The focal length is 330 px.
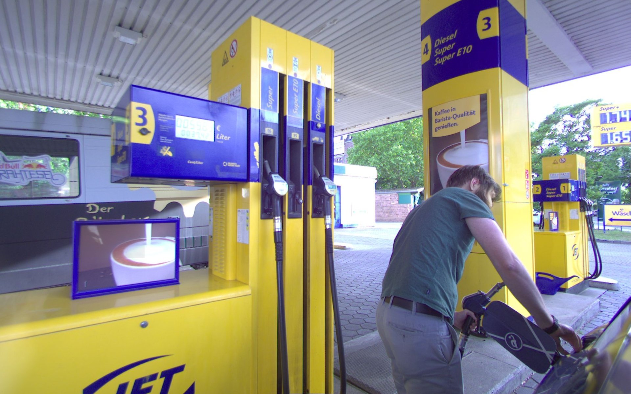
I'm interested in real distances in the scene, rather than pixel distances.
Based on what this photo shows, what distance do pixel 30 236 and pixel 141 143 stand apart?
3.99 meters

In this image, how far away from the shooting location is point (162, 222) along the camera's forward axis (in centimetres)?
494

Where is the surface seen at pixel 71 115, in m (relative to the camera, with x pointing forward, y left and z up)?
(4.49, 3.30, 1.03)

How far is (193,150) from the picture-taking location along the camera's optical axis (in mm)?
1490

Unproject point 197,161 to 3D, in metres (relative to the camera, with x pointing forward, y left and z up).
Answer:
(1.26, 0.44, 0.12)

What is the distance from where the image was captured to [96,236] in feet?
14.6

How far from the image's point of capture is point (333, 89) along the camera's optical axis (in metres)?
1.74

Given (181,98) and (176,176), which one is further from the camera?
(176,176)

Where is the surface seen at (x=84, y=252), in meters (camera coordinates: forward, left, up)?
(4.34, 3.02, -0.76)

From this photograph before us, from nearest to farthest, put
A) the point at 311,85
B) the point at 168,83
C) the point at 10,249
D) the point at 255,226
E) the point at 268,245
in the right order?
the point at 168,83 < the point at 311,85 < the point at 10,249 < the point at 268,245 < the point at 255,226

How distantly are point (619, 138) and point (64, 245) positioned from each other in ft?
73.2

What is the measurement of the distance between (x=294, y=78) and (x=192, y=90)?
18.6 inches

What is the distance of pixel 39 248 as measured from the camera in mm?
4119

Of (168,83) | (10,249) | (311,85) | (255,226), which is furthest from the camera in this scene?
(255,226)

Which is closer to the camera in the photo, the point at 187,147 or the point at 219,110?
the point at 187,147

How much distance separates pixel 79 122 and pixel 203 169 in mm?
4108

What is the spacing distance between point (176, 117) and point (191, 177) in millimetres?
315

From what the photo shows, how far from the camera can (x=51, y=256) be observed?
13.6 ft

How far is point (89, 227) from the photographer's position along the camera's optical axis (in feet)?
14.5

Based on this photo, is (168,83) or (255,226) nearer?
(168,83)

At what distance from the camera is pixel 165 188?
4.90 m

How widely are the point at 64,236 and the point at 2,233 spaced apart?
598 mm

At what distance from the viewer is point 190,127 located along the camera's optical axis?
49.9 inches
